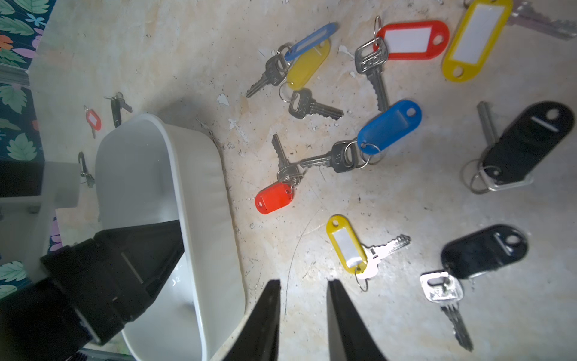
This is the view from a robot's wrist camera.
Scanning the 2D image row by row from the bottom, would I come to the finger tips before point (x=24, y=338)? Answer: no
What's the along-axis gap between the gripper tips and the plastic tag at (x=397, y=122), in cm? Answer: 8.7 centimetres
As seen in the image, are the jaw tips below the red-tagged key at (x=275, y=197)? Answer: yes
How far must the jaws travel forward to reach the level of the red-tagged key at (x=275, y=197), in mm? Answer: 109 millimetres
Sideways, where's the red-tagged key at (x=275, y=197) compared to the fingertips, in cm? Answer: left: 2.0 centimetres
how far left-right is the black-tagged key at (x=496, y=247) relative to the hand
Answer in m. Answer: right: 0.129 metres
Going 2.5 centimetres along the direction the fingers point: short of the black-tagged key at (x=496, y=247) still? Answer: yes
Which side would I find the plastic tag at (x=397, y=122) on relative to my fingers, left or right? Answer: right
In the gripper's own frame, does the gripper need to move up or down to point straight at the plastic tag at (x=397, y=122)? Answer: up
